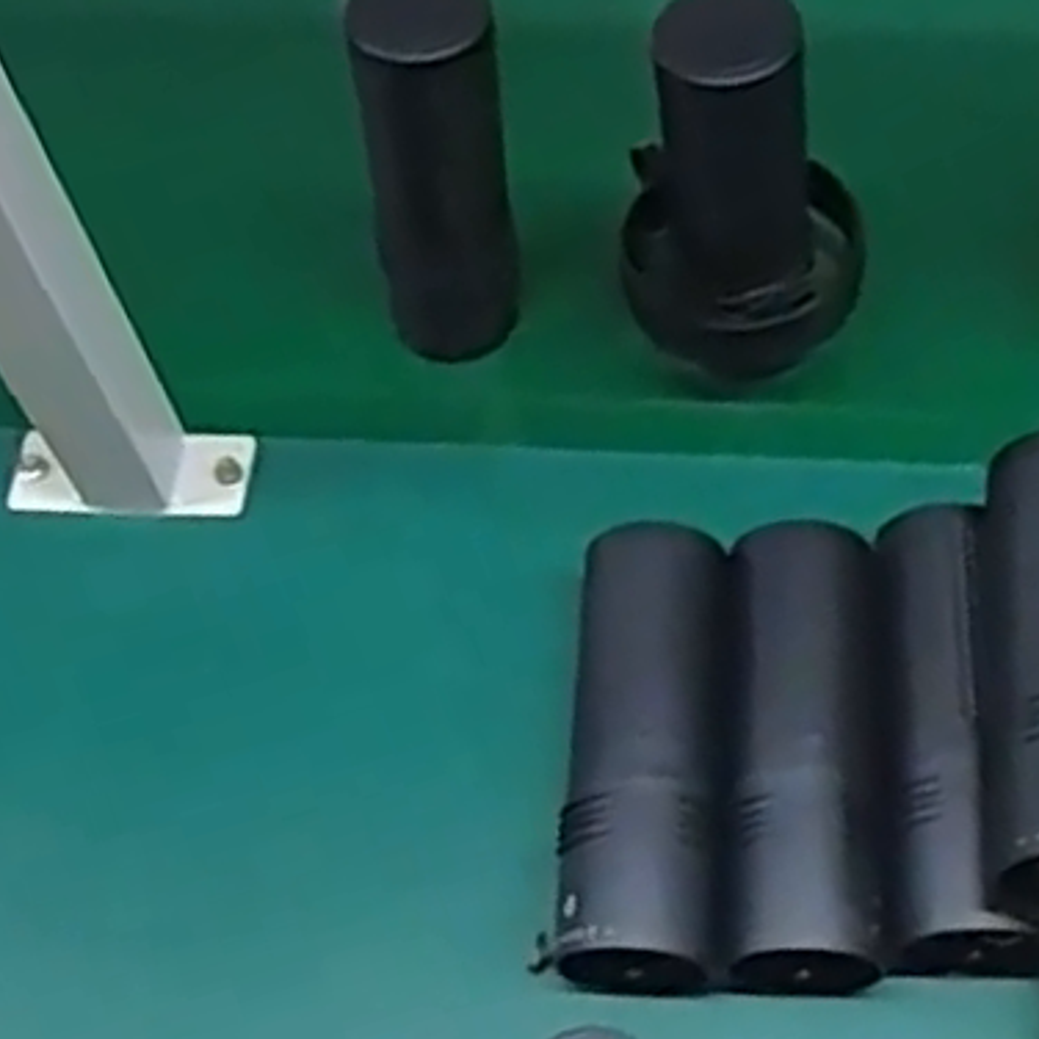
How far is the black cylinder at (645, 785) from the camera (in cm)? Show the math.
Endpoints: (642, 521), (630, 992)
Actual size ≈ 17.0 cm
Apparent size = √((642 - 630)² + (992 - 521)²) = 471 px
Focal length ≈ 1650 px
Distance from the camera = focal length × actual size / apparent size = 1650 × 17.0 / 471 = 59.6 cm
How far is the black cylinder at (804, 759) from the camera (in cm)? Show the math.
Endpoints: (807, 521), (807, 995)
Actual size ≈ 16.8 cm
Apparent size = 995 - 521 = 474 px
Distance from the camera = focal length × actual size / apparent size = 1650 × 16.8 / 474 = 58.5 cm
